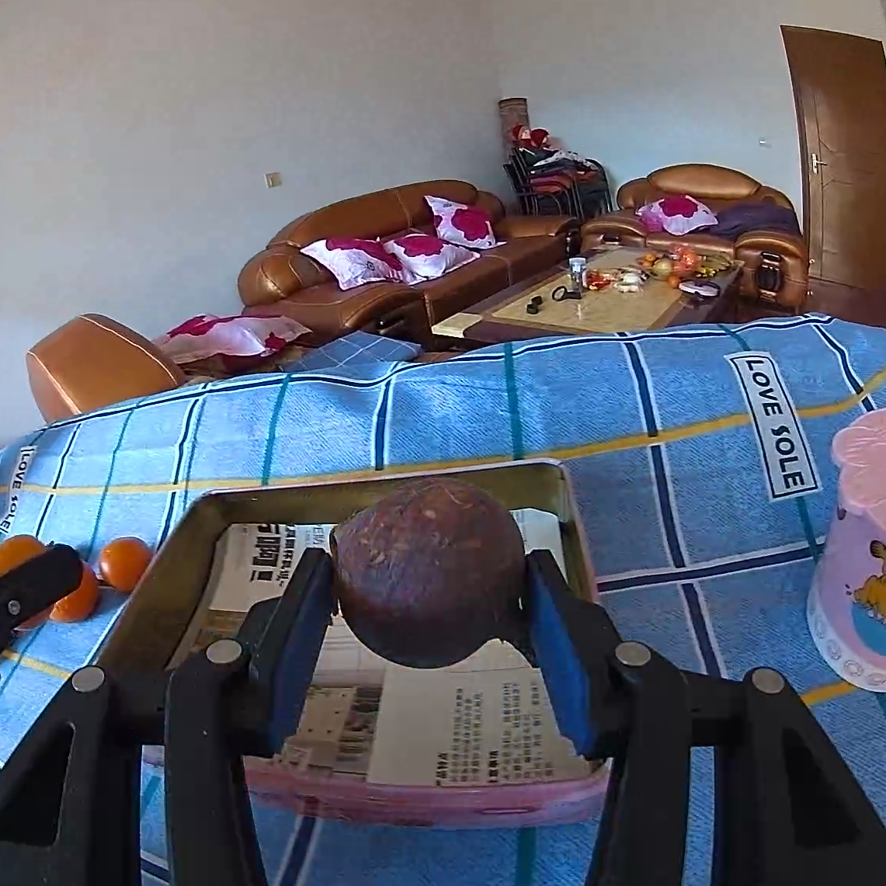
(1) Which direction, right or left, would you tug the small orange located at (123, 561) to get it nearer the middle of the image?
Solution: right
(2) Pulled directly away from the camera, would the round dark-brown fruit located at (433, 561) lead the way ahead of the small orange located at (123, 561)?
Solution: no
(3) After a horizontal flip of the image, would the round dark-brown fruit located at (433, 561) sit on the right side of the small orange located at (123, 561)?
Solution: no
